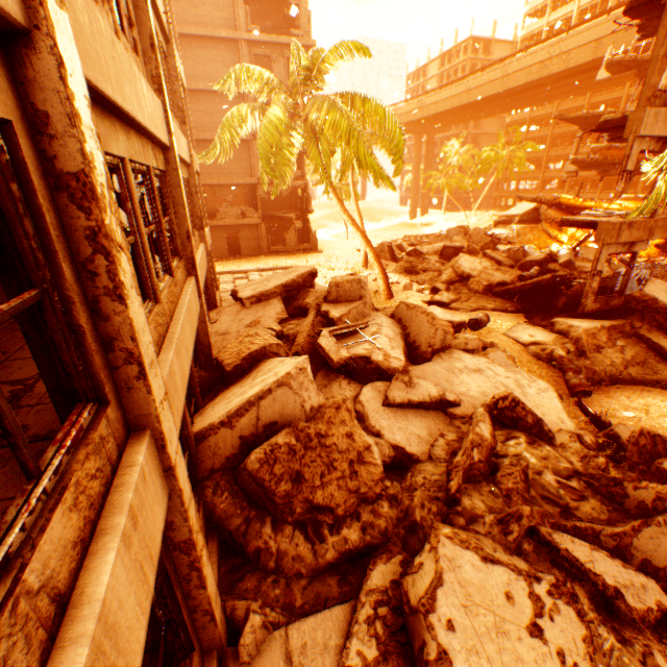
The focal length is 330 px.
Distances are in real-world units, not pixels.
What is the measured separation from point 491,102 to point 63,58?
201 feet

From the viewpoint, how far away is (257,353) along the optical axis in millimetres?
6617

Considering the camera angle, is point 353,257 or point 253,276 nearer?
point 253,276

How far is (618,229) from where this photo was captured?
1059 centimetres

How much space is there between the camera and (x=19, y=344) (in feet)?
13.5

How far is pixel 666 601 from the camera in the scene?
3922 mm

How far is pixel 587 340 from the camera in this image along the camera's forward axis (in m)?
10.6

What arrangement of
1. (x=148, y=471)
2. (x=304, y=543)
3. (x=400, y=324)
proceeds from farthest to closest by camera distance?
(x=400, y=324)
(x=304, y=543)
(x=148, y=471)

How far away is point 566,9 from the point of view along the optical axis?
47.1 meters

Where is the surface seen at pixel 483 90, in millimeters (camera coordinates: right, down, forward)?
(19969, -32494, 44531)

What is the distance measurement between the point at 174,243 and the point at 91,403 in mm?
5001

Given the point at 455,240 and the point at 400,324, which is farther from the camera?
the point at 455,240

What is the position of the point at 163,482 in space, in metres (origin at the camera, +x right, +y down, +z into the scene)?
(-1.34, 1.17, 2.62)

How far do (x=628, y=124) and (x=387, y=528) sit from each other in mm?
12722

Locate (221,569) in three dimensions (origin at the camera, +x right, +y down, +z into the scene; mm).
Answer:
(-1619, 3412, 4820)

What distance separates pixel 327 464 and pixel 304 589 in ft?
5.35

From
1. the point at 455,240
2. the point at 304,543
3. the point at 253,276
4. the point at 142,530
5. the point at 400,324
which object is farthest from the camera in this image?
the point at 455,240

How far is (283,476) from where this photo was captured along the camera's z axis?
4559 mm

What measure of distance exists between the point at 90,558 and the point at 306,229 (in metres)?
33.7

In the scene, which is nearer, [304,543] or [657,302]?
[304,543]

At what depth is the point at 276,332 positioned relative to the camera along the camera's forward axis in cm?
808

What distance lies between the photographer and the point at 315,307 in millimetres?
10062

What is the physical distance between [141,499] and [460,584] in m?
3.40
